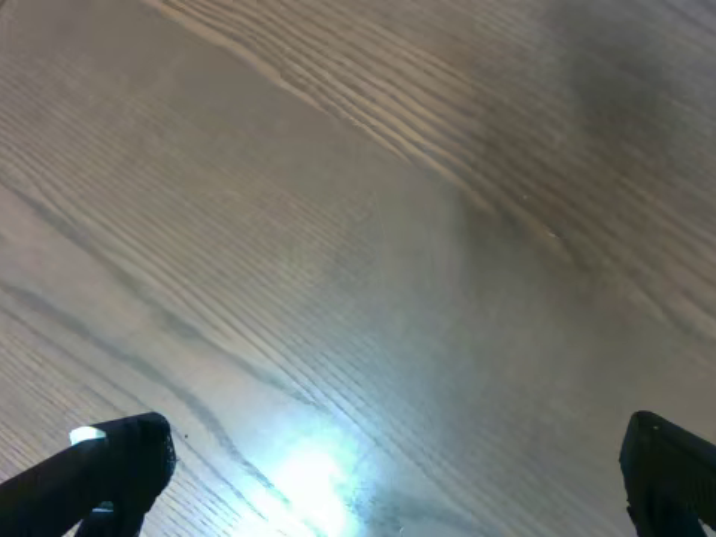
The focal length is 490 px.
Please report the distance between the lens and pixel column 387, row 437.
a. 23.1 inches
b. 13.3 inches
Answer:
b.
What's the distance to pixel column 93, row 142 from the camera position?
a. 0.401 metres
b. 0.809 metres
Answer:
a.
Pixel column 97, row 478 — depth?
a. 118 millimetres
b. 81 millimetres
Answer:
b.
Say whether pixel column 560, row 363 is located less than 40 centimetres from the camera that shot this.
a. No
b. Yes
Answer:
b.
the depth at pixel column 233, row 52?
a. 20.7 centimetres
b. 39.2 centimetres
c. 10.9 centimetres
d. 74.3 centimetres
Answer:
b.
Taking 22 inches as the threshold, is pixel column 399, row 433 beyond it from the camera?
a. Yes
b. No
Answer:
b.
